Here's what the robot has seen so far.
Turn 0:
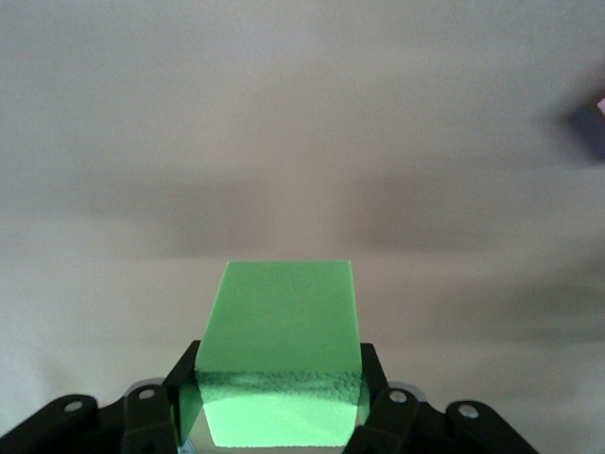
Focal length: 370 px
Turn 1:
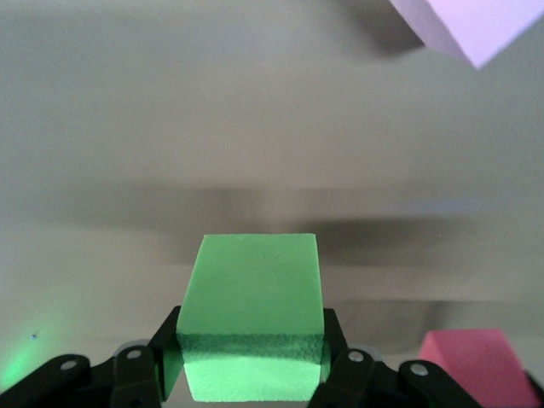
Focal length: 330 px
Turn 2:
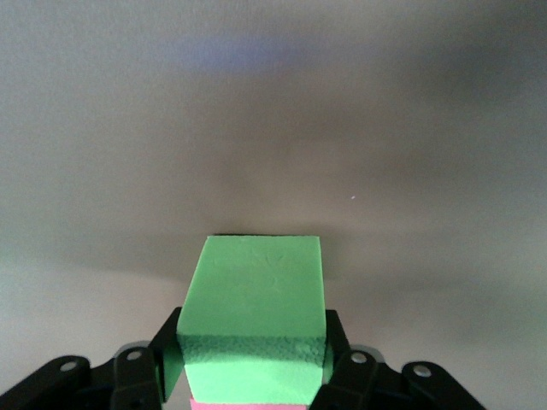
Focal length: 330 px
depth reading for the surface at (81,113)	13.6 cm
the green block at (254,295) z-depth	14.2 cm
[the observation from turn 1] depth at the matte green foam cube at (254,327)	13.1 cm
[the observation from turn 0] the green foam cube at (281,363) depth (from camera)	13.1 cm
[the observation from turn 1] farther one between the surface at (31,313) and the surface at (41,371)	the surface at (31,313)
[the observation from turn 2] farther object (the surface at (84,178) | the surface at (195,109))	the surface at (84,178)
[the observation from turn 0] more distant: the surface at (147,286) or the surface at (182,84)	the surface at (147,286)
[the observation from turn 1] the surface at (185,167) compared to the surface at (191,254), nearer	the surface at (185,167)
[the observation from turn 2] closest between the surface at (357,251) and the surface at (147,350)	the surface at (147,350)
